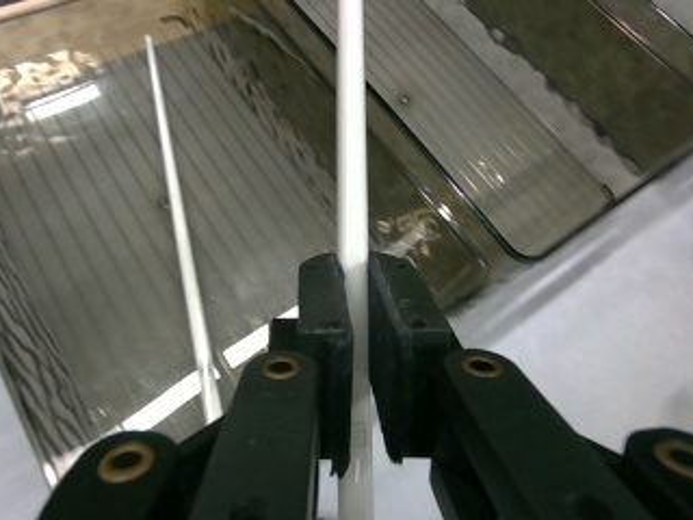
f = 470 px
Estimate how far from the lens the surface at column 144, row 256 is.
around 22.7 cm
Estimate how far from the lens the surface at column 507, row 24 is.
around 31.3 cm
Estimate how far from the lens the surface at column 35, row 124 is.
around 24.5 cm
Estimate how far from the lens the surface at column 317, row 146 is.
around 27.3 cm
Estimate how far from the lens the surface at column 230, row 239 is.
around 24.0 cm
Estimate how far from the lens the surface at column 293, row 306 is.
around 22.9 cm
